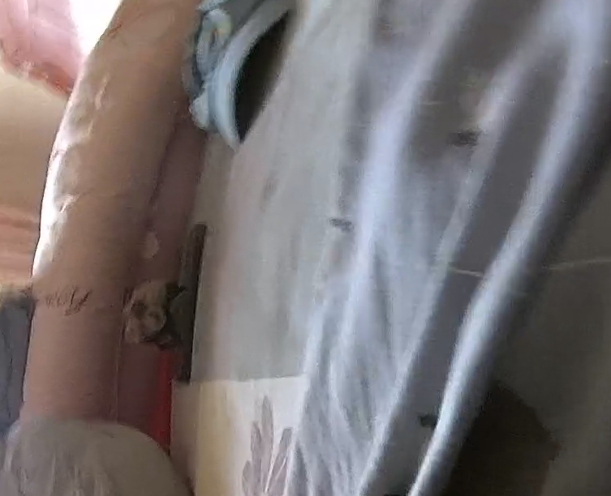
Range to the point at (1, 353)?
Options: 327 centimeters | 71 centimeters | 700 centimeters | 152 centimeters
71 centimeters

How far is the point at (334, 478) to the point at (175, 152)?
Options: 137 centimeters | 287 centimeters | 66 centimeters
66 centimeters

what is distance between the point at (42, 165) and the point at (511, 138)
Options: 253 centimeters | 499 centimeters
253 centimeters

